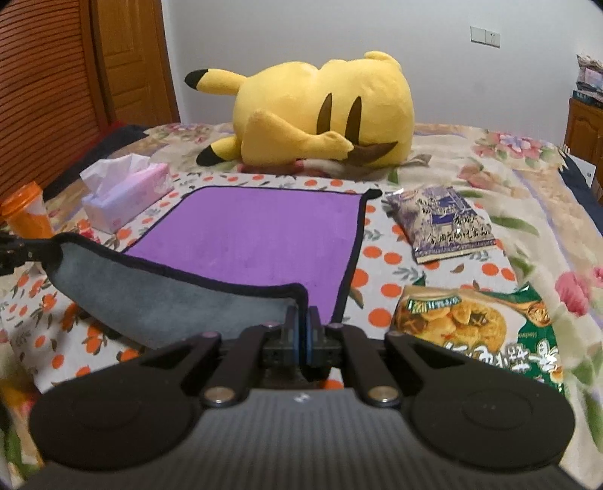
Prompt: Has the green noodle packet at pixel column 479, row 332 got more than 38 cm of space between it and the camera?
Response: No.

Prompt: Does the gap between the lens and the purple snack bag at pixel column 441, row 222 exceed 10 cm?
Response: Yes.

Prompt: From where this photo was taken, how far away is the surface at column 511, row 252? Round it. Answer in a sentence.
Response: The camera is 28 cm from the surface at column 511, row 252.

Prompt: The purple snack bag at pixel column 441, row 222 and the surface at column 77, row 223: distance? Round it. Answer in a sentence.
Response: It's about 60 cm.

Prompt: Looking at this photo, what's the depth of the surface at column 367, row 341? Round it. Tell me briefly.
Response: 8 cm.

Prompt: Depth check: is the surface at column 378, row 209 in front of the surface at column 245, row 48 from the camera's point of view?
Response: Yes.

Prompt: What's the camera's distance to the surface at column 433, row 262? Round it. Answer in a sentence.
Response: I'd estimate 28 cm.

